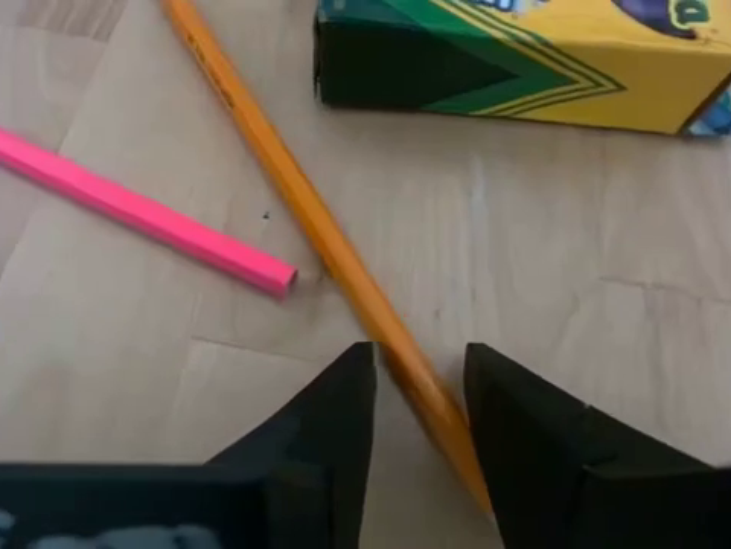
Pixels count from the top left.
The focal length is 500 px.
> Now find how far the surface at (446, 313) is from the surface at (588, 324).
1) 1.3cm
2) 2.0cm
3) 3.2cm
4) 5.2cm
3
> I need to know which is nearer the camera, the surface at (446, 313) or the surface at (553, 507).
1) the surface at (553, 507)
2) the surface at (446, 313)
1
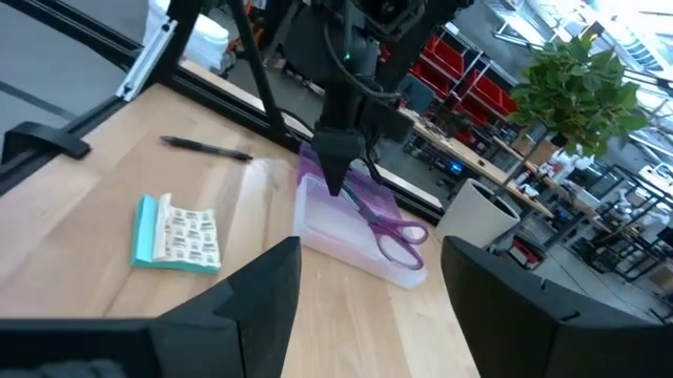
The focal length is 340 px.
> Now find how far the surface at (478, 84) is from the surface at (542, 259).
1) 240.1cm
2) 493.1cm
1
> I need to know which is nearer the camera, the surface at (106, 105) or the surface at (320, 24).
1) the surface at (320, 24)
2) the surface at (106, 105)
1
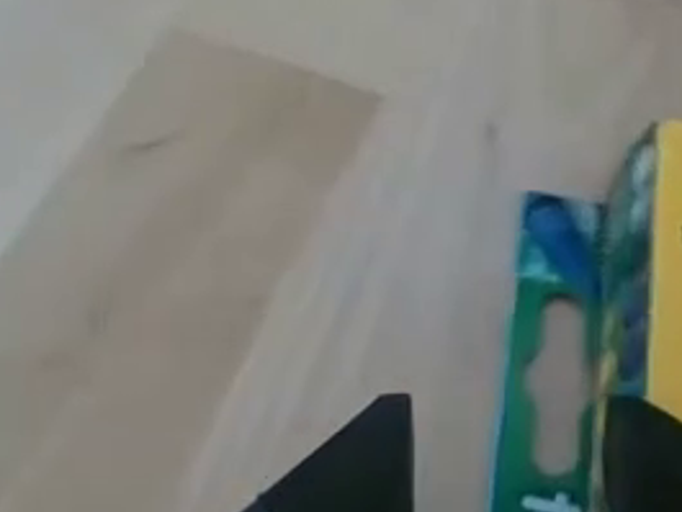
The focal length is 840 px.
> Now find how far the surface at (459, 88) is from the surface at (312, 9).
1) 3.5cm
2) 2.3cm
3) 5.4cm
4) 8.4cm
1
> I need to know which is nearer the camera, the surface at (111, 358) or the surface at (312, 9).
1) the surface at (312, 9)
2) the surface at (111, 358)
2
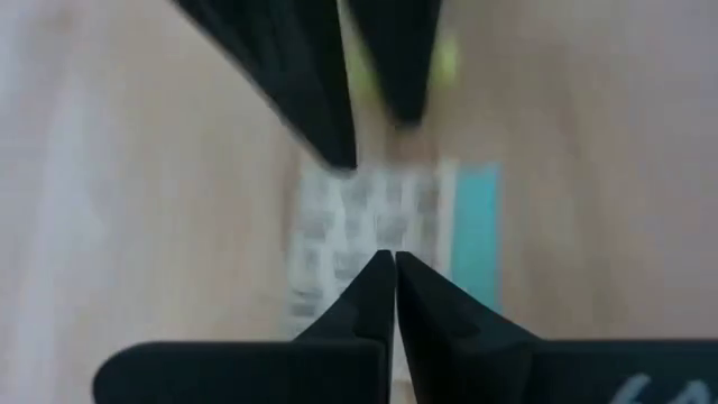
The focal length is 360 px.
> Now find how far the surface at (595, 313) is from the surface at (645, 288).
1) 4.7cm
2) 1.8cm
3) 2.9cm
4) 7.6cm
2
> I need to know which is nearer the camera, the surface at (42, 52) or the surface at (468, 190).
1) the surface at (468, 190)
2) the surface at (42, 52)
1
